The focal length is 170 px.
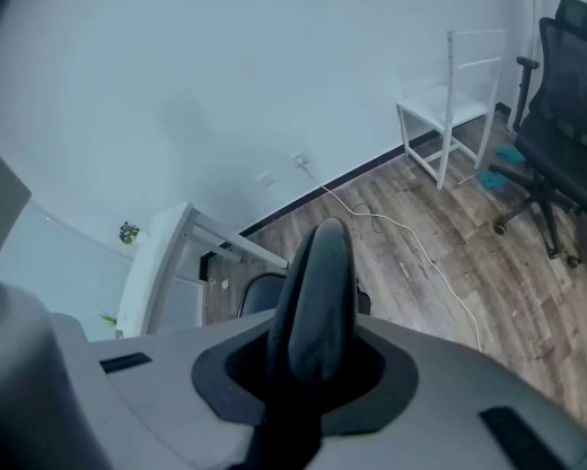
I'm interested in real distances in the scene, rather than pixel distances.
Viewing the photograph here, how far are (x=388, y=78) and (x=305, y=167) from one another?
0.75 meters

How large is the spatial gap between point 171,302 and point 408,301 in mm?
1748

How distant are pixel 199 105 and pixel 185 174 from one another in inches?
17.43

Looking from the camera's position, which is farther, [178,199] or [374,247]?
[178,199]

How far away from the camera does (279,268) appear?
4.051 ft

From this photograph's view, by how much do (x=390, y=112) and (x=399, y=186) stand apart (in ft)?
1.60

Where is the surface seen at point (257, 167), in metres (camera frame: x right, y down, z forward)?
(-0.230, -0.422, 1.026)

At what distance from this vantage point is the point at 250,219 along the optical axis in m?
1.39

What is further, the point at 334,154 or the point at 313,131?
the point at 334,154

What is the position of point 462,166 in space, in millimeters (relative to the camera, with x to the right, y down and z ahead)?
(1117, -446, 769)

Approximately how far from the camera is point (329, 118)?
821 millimetres

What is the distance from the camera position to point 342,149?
1.00m

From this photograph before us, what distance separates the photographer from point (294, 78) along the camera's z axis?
0.63 meters

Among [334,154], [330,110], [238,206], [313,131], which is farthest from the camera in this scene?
[238,206]

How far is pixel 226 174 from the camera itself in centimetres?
102.1

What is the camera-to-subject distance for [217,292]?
149.0 centimetres

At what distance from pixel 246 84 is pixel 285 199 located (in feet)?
2.63

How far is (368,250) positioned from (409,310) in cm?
39.7

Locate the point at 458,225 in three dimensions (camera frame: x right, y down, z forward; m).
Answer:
(0.912, -0.041, 0.697)

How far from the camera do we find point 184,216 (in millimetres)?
611

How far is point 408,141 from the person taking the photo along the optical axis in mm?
939

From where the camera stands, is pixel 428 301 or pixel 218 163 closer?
pixel 428 301

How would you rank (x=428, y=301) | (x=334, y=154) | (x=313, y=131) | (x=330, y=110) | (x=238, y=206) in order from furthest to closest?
(x=238, y=206), (x=334, y=154), (x=313, y=131), (x=330, y=110), (x=428, y=301)
